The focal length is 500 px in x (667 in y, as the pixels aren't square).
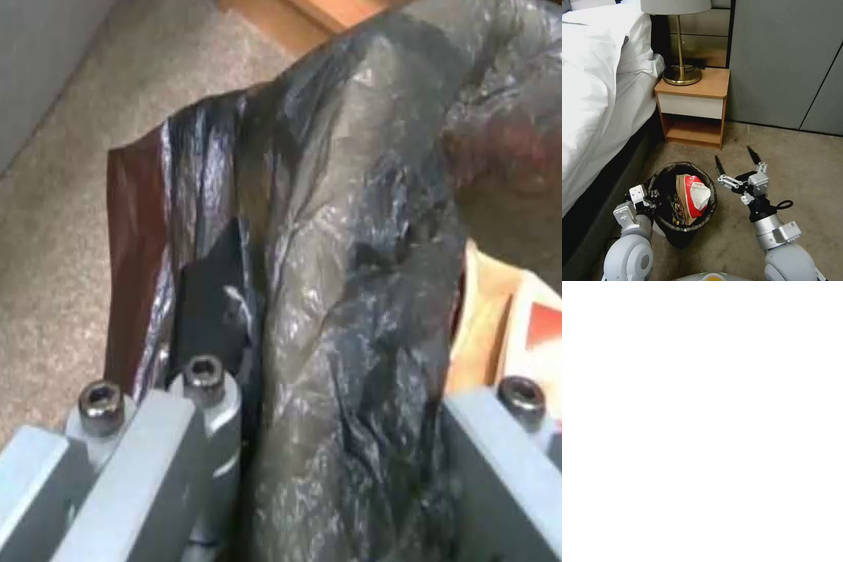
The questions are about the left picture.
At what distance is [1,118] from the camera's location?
1.222 ft

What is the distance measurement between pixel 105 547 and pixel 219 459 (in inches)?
1.45

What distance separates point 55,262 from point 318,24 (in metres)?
0.363

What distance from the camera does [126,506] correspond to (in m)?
0.072

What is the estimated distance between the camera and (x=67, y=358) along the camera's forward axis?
38.0cm

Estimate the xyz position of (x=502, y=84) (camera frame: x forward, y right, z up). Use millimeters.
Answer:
(157, 65, 44)

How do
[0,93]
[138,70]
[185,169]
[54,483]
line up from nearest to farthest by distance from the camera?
[54,483] → [185,169] → [0,93] → [138,70]

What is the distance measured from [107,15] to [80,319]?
0.286 m

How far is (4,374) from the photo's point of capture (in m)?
0.356

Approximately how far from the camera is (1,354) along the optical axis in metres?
0.360

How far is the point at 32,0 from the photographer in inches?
13.86

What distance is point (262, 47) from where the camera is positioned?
61.7cm

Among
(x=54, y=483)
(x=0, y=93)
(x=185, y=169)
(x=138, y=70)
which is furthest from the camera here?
(x=138, y=70)

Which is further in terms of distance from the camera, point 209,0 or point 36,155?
point 209,0

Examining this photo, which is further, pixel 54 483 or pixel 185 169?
pixel 185 169

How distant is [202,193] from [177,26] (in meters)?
0.489

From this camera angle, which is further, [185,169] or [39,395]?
[39,395]

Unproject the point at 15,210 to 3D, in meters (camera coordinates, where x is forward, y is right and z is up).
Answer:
(0.408, -0.230, 0.046)

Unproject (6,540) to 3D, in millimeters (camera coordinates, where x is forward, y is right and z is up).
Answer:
(67, -39, -28)

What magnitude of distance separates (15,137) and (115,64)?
5.71 inches

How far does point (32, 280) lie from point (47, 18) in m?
0.163

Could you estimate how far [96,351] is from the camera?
1.289 ft

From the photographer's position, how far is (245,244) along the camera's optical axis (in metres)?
0.134
